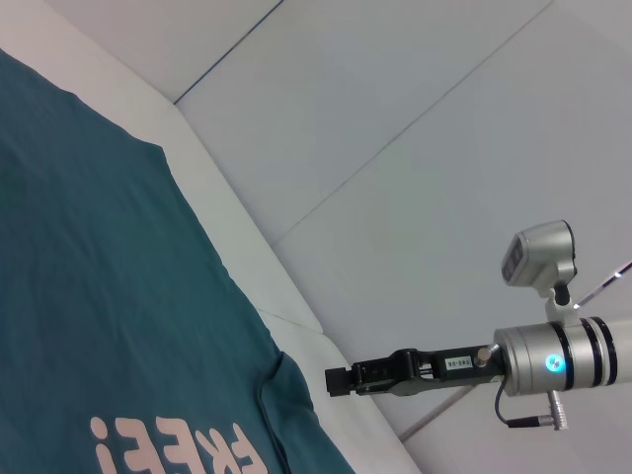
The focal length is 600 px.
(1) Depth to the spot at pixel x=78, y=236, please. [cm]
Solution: 48.6 centimetres.
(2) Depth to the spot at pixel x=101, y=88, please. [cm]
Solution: 84.3 centimetres.
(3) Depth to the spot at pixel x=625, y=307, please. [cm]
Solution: 79.1 centimetres.
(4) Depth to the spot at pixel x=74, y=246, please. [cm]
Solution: 46.8 centimetres.
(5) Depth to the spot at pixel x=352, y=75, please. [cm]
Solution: 104.3 centimetres.
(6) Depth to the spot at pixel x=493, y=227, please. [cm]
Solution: 88.4 centimetres.
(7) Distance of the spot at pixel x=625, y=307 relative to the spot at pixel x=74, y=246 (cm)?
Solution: 67.9 centimetres.
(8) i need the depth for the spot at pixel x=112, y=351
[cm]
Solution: 40.9 centimetres.
